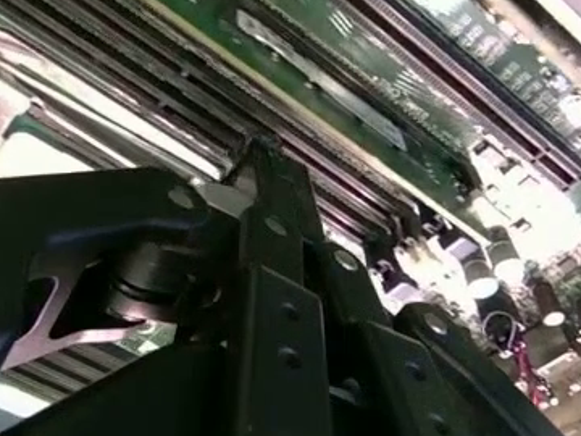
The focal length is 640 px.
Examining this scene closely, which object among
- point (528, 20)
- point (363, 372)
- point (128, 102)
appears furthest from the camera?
point (128, 102)

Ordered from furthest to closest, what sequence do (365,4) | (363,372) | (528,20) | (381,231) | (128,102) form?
(381,231)
(128,102)
(365,4)
(363,372)
(528,20)

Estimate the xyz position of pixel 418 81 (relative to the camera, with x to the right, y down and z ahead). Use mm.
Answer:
(31, -33, 159)

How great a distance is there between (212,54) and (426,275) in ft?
0.264

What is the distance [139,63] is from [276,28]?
0.117 ft

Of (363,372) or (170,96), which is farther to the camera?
(170,96)

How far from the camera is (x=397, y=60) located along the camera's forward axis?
156 millimetres

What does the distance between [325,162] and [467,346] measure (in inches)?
2.56

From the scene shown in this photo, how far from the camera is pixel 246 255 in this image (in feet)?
0.348

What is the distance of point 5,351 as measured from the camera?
0.071m

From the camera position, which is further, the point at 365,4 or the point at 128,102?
the point at 128,102

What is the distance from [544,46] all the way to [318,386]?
0.049 metres

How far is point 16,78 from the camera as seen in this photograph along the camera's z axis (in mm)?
149

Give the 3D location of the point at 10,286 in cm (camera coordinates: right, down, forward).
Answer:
(-3.5, 0.9, 7.6)

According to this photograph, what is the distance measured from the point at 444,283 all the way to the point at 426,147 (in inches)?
2.22

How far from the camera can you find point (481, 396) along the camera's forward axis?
108mm

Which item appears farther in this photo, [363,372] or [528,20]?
[363,372]

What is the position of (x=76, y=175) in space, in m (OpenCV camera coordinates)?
(-0.036, -0.007, 0.103)

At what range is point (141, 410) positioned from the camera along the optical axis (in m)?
0.074

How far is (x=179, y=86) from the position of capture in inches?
6.17

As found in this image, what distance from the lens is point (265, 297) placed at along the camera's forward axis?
0.094 m

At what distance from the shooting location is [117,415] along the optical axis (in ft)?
0.233

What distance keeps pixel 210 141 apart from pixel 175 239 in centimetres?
6.0
